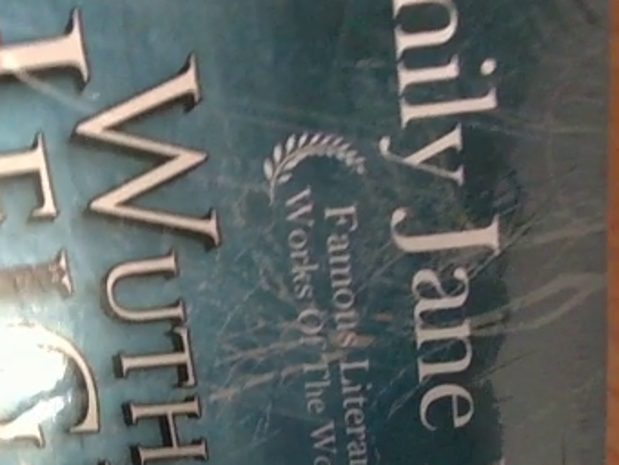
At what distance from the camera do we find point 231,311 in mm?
86

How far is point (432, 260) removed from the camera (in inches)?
3.37

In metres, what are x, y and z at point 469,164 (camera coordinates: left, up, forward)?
(-0.018, 0.008, 0.084)

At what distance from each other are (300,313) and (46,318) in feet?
0.10

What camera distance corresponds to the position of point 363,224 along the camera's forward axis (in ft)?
0.28

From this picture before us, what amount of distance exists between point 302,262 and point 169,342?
0.02 metres

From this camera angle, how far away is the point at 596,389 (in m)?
0.09

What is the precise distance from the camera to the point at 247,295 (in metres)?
0.09

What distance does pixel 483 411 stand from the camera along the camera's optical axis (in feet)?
0.29

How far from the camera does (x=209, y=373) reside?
0.287 feet

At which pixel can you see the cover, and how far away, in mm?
(118, 235), 84 mm

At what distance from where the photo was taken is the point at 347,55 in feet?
0.26

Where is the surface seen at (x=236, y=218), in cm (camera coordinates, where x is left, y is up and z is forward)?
(0.9, 0.2, 8.4)
